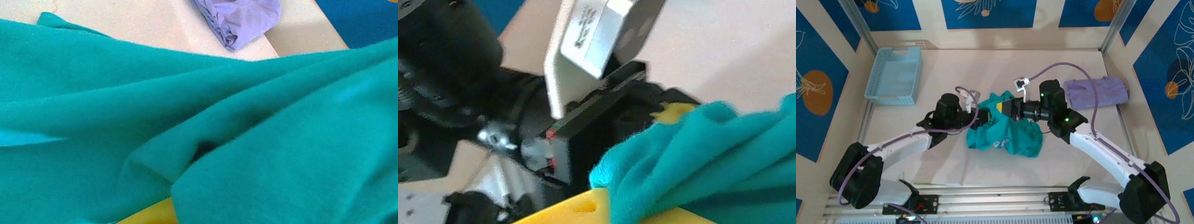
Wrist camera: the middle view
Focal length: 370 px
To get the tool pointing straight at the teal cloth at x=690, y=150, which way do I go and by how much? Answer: 0.6 in right and 0.8 in up in the end effector's frame.
